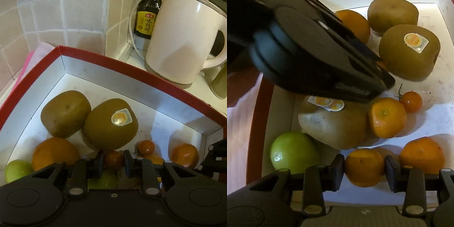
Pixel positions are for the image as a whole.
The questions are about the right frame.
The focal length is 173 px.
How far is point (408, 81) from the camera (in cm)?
19.3
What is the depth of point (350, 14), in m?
0.182
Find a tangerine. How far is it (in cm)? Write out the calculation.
Position in the image: (364, 167)
Edge pixels: (364, 148), (364, 187)
Size in pixels = 187 - 148 = 39 px
True size ≈ 2.9 cm
Distance from the camera = focal length * true size / size in pixels = 173 * 2.9 / 39 = 12.9 cm
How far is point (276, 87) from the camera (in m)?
0.171
